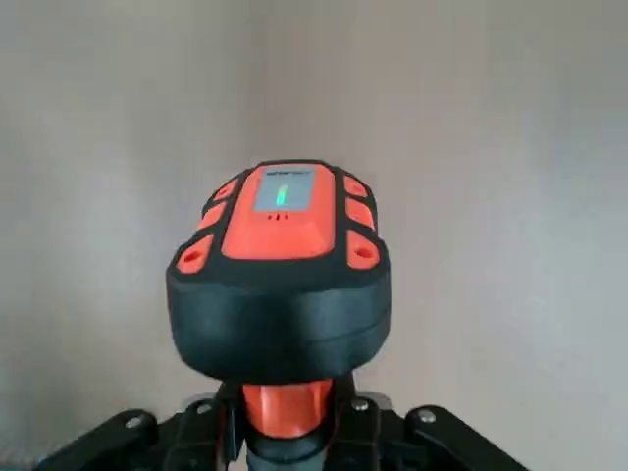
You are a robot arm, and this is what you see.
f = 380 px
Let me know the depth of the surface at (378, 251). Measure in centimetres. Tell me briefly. The range from the camera to the surface at (378, 251) is 11.3 centimetres.
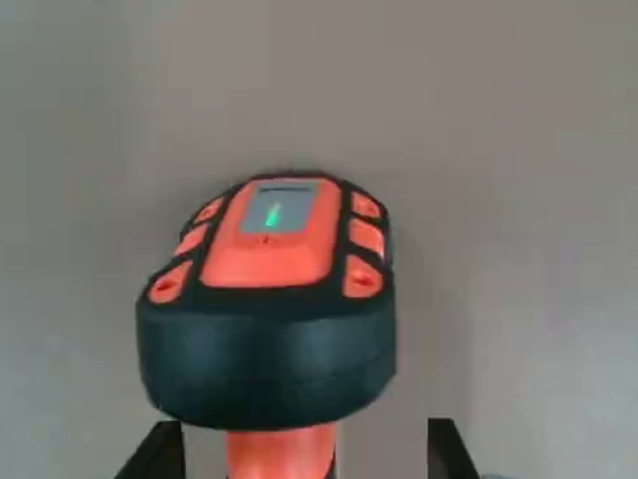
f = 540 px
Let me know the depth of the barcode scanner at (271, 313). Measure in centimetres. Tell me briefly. The range from the camera to the barcode scanner at (271, 313) is 12.4 centimetres.
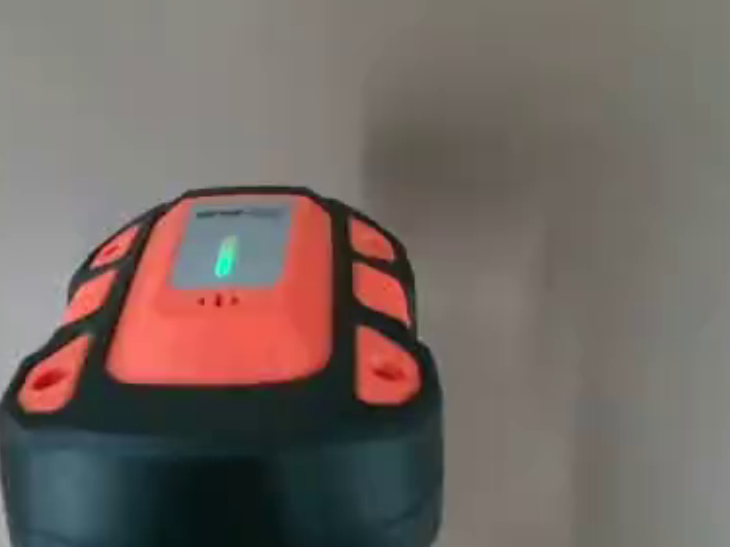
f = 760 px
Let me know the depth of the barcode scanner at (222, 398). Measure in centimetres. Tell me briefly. The range from the camera to the barcode scanner at (222, 398) is 9.9 centimetres.
